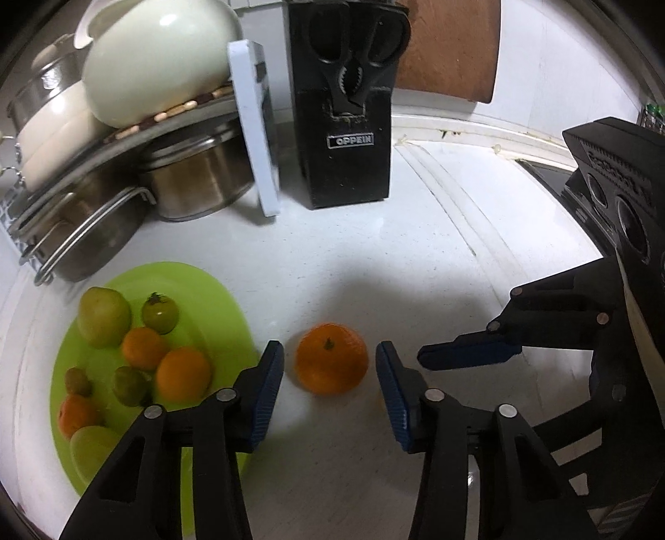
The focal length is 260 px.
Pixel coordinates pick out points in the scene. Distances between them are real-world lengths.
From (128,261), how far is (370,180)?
279 mm

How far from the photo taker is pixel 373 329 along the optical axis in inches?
6.59

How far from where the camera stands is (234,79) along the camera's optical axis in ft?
0.390

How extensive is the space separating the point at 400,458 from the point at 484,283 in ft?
0.490

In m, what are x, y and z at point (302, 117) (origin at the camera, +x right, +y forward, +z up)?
(-0.023, 0.182, 0.139)

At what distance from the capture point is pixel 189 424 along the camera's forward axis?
0.204 feet

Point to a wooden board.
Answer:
(449, 46)

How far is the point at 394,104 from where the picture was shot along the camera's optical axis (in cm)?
33.1

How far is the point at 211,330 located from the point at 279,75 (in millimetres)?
354

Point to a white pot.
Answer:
[158,58]

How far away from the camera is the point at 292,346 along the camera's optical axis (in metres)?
0.162

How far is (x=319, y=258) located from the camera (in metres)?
0.208

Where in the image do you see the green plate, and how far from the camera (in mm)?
(200, 283), 173 mm

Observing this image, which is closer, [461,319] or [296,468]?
[296,468]

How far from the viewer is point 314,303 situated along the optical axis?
0.182 m

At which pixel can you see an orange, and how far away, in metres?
[331, 358], 0.122 metres

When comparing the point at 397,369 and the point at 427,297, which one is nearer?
the point at 397,369

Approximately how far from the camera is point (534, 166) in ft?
1.065

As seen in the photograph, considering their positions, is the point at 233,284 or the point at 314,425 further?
the point at 233,284

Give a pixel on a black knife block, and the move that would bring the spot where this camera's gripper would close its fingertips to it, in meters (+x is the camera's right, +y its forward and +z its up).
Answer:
(345,125), offset (0.014, 0.060, 0.170)

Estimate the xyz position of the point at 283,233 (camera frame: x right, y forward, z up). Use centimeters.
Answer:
(-4.2, 23.0, 4.5)

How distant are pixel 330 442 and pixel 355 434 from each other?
15 millimetres
